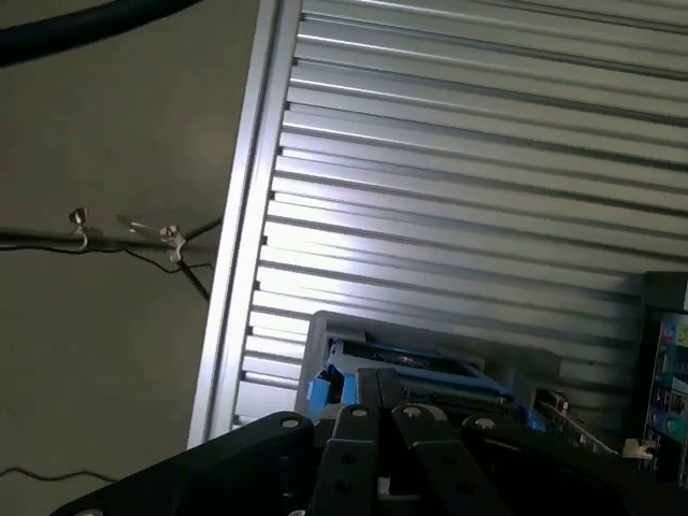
Estimate depth: pixel (213, 469).
(a) 0.040m
(b) 0.085m
(b)

Estimate depth: pixel (295, 273).
(a) 0.171m
(b) 0.807m
(c) 0.372m
(c)

Estimate depth: pixel (198, 116).
(a) 4.257m
(b) 2.311m
(c) 1.255m
(d) 0.681m
(c)

Estimate depth: pixel (311, 122).
(a) 1.039m
(b) 0.225m
(c) 0.623m
(d) 0.374m
(d)

Estimate depth: pixel (369, 196).
(a) 0.090m
(b) 0.183m
(c) 0.372m
(d) 0.758m
(c)

Estimate depth: pixel (267, 444).
(a) 0.095m
(b) 0.055m
(c) 0.162m
(a)

